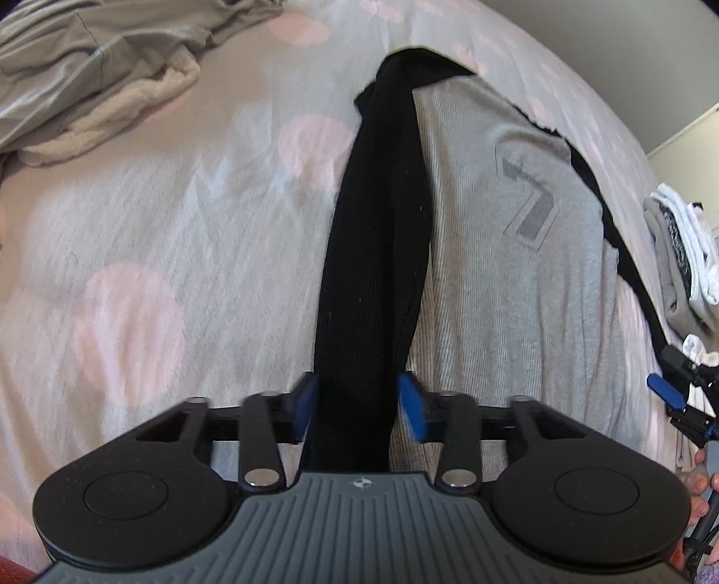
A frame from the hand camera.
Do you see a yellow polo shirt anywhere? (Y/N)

N.

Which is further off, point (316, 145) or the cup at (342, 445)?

I'd need a view that shows the cup, and this one doesn't.

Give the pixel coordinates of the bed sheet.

(157, 225)

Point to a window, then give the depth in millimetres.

I can't find the window in this picture.

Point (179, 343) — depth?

148 mm.

